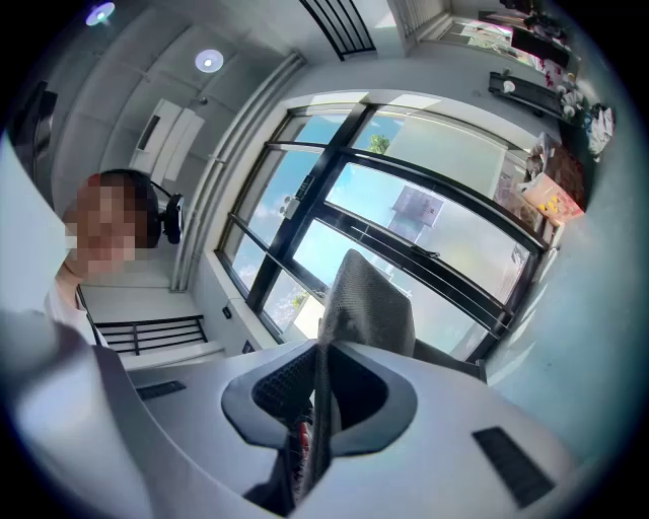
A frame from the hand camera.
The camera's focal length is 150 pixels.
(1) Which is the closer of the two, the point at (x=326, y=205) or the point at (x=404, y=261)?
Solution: point at (x=404, y=261)
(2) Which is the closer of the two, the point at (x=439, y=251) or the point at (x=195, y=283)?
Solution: point at (x=439, y=251)
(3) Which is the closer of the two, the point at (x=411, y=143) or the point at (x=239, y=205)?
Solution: point at (x=411, y=143)
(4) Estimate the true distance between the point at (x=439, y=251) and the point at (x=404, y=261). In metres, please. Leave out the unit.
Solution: 0.32
